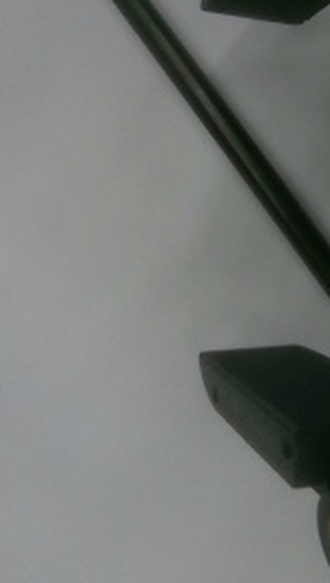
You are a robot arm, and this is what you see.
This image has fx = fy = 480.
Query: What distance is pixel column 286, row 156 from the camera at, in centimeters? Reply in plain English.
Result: It's 11.4 centimetres away.
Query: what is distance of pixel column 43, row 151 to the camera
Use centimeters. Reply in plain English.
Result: About 12.2 centimetres.
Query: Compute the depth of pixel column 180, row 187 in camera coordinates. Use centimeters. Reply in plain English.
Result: 11.9 centimetres from the camera.
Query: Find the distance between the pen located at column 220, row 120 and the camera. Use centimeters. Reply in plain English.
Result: Estimated at 11.2 centimetres.
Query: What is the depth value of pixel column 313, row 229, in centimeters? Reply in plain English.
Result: Maybe 11.5 centimetres.
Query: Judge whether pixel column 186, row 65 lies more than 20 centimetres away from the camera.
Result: No
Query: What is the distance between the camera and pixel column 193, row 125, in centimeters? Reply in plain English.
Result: Its depth is about 11.6 centimetres.
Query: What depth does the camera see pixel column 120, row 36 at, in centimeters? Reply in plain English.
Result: Roughly 11.5 centimetres from the viewpoint.
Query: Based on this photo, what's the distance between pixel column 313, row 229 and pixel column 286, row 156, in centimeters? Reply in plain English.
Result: Around 1.9 centimetres.
